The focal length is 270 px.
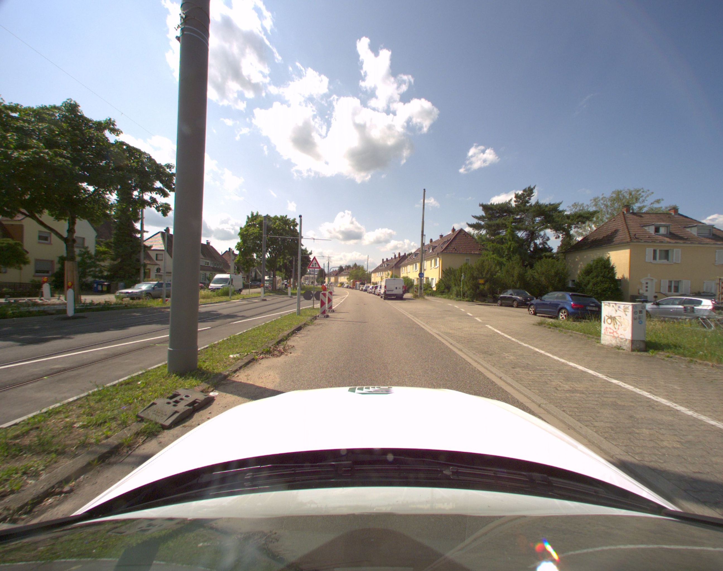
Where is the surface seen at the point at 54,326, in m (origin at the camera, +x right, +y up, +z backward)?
(-10.53, -1.43, -9.13)

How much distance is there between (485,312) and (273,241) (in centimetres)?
3381

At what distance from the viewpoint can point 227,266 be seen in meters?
64.6

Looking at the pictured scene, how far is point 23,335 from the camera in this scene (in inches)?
305

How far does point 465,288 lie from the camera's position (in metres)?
28.9

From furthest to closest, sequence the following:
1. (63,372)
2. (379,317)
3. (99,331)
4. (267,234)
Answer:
(267,234) > (379,317) > (99,331) > (63,372)

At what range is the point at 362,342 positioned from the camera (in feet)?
23.7

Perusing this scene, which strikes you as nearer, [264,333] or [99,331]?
[264,333]

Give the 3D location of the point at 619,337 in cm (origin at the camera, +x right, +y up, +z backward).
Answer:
(608, -128, -651)

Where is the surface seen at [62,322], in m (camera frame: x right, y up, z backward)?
(-11.44, -1.44, -10.19)

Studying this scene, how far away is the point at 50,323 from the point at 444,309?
1846cm

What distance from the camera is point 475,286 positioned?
91.9ft

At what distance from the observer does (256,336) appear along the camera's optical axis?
7515 mm

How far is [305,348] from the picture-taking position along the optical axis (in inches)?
259

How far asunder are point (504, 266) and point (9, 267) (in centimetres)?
4391

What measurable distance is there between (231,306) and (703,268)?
42406mm

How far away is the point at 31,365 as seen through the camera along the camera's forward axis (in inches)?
204

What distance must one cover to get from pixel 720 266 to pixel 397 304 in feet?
105

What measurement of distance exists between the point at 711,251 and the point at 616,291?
10.4 m

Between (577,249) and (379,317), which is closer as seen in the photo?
(379,317)

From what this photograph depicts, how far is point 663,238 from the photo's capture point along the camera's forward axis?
86.4ft

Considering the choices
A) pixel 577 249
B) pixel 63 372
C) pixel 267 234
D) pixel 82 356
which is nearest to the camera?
pixel 63 372

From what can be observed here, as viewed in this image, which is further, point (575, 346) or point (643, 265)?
point (643, 265)
